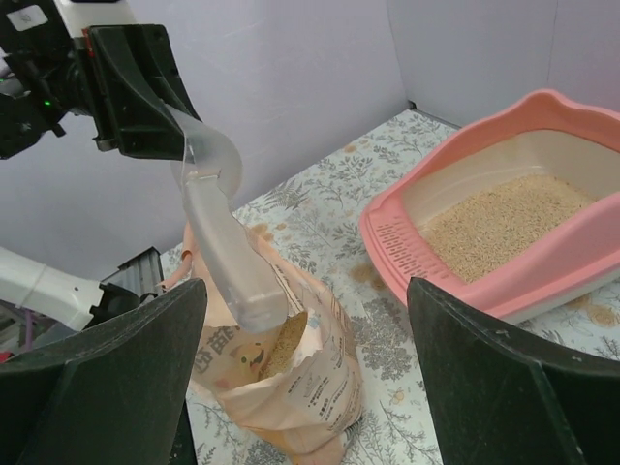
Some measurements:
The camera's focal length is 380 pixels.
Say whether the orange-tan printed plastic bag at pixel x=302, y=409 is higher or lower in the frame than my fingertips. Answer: The orange-tan printed plastic bag at pixel x=302, y=409 is lower in the frame.
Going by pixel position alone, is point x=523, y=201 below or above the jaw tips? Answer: In the 2D image, point x=523, y=201 is above the jaw tips.
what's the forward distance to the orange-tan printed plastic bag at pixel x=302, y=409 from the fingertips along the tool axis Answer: Something like 2.6 cm.
